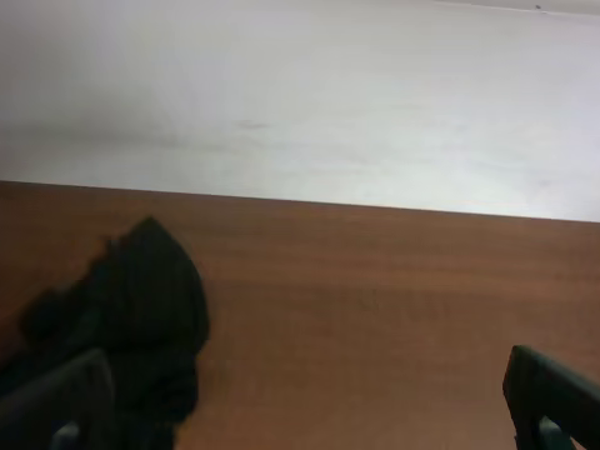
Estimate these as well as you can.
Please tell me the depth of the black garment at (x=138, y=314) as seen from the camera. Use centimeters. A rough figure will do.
55 centimeters

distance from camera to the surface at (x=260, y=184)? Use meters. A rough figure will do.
0.66 meters

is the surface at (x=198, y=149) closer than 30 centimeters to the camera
No

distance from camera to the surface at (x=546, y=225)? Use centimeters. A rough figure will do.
69 centimeters

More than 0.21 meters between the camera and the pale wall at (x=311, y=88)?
Yes

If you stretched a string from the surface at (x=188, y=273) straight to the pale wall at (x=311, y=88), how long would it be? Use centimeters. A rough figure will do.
32 centimeters

